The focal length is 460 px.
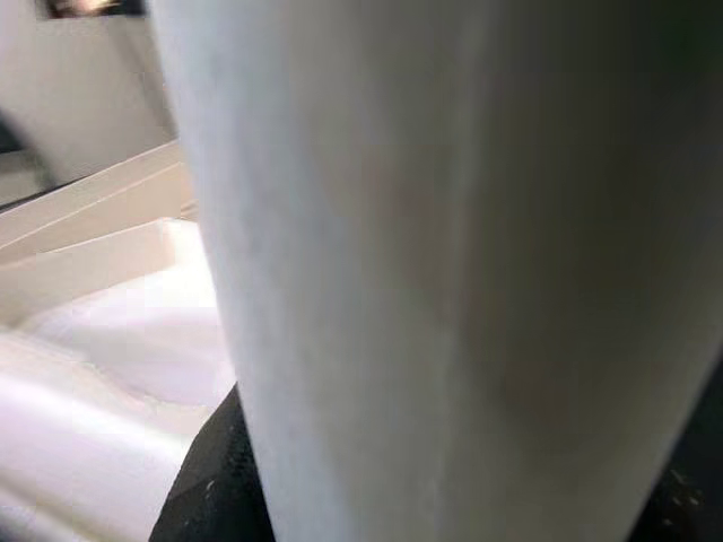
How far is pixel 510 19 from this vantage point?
0.122 feet

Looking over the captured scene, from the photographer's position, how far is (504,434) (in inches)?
2.12

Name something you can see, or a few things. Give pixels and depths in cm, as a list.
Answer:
- leg (452, 270): 4.7 cm

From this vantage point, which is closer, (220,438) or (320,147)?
(320,147)

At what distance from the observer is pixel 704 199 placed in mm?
46

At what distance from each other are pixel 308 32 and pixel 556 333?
1.53 inches

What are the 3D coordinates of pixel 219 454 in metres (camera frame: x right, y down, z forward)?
(-0.021, 0.027, 0.067)

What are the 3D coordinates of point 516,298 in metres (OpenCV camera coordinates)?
(0.016, 0.003, 0.047)

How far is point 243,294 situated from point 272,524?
36 mm

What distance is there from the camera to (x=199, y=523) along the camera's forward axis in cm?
5.9

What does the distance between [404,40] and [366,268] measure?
0.87 inches

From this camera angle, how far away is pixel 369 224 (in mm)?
47

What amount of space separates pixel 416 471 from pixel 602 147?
0.04 m

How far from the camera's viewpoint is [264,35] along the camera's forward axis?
42 mm

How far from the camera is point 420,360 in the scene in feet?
0.17

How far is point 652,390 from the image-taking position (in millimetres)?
55

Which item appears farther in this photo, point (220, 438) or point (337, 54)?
point (220, 438)
